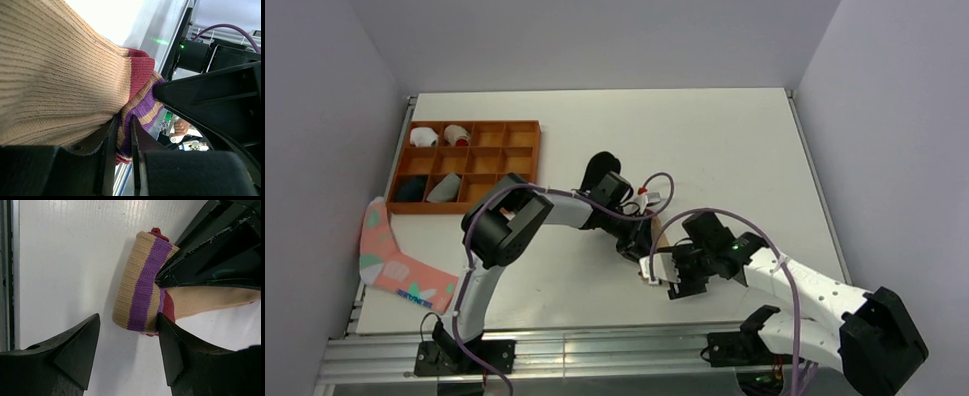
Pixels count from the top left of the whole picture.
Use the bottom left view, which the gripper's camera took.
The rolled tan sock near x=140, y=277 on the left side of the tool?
no
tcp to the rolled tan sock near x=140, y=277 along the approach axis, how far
About 1.5 cm.
